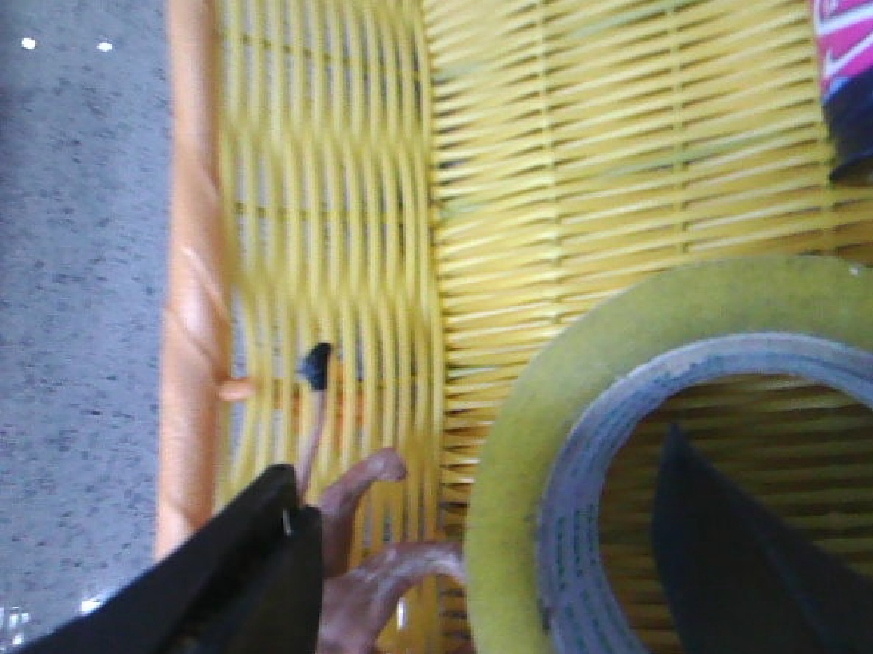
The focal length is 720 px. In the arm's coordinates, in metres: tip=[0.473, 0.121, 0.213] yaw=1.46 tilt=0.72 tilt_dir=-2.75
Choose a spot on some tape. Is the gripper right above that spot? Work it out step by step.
Tape: pixel (515, 463)
Going straight down, the gripper lands at: (541, 509)
Error right in the picture ≈ -0.004 m
Error up in the picture ≈ 0.009 m
Picture right, in the arm's axes = (cos(yaw), sin(yaw)) = (cos(1.46), sin(1.46)) = (0.111, 0.994)
Picture up, in the arm's axes = (-sin(yaw), cos(yaw)) = (-0.994, 0.111)
Move = error right × picture right + error up × picture up = -0.004 × (0.111, 0.994) + 0.009 × (-0.994, 0.111) = (-0.009, -0.003) m
Goal = tip + move = (0.473, 0.121) + (-0.009, -0.003) = (0.464, 0.118) m
Distance to move = √((-0.009)² + (-0.003)²) = 0.009 m
Lined up (within 0.02 m)? 0.009 < 0.02, so yes
